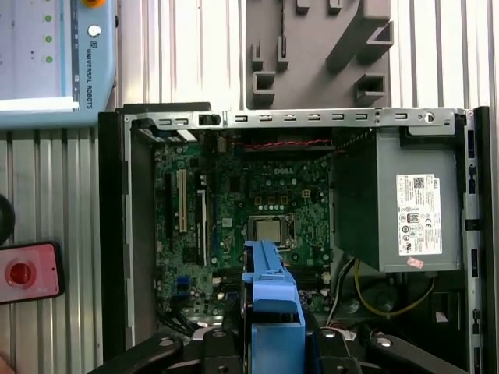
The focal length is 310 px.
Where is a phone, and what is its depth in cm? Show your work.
Pixel: (32, 276)
Edge pixels: (26, 244), (33, 299)
Size in pixels = √((33 − 26)² + (299 − 244)²) = 55 px
True size ≈ 7.9 cm
Distance from the camera = focal length × true size / size in pixels = 310 × 7.9 / 55 = 44.5 cm
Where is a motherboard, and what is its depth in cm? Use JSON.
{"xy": [219, 199], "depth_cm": 43.2}
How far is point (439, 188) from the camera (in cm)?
29.5
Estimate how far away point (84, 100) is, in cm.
40.7
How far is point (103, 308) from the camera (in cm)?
27.3
